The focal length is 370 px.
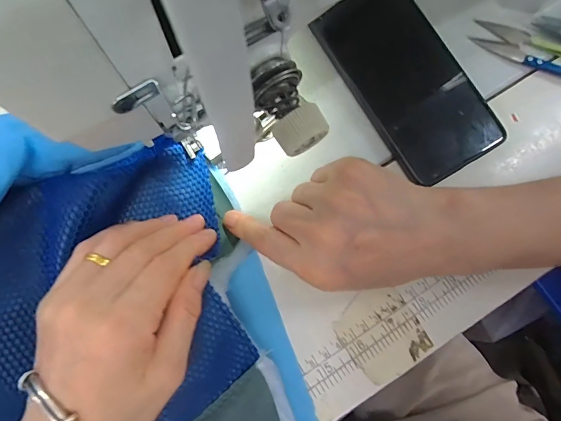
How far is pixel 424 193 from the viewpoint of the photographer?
211mm

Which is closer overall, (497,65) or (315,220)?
(315,220)

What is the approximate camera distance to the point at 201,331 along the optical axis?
0.217 meters

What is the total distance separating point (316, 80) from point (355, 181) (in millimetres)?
114

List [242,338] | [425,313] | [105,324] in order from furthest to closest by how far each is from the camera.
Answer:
[425,313] > [242,338] > [105,324]

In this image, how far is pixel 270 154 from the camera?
0.876ft

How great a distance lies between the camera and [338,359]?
24.9cm

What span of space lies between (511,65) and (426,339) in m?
0.216

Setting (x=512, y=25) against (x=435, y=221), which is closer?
(x=435, y=221)

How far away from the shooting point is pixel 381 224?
0.198 meters

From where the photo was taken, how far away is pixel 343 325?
253 millimetres

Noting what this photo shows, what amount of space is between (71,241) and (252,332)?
125 millimetres

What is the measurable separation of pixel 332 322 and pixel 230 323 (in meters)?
0.072

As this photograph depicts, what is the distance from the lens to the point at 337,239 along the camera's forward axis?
0.192 metres

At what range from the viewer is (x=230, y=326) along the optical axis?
0.734 ft

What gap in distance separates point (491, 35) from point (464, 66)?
0.154 ft

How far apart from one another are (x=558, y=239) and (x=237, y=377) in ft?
0.682

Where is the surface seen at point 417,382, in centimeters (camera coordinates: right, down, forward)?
(14.8, 18.7, 41.3)

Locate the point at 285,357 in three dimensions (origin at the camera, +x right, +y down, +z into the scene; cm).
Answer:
(0.3, 9.7, 24.6)

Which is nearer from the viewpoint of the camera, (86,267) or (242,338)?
(86,267)

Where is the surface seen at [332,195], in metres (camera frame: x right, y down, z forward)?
(0.027, -0.008, 0.196)

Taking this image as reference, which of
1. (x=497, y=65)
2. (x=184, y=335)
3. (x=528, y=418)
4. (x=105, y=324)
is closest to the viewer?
(x=105, y=324)

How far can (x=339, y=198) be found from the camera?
193 mm
